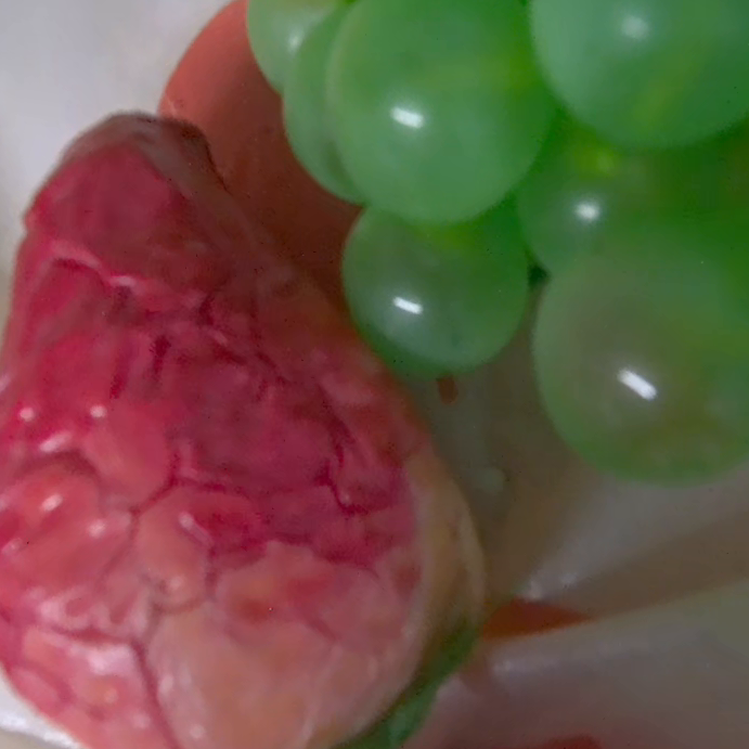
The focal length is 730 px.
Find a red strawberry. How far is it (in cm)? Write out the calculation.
Position in the image: (196, 492)
Edge pixels: (12, 294), (362, 733)
Size in pixels = sqrt((362 - 12)**2 + (733 - 294)**2) = 561 px
Physical size ~ 5.1 cm
Distance = focal length * physical size / size in pixels = 730 * 5.1 / 561 = 6.6 cm
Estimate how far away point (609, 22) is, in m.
0.049
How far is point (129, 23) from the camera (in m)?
0.106
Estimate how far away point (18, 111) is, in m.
0.112
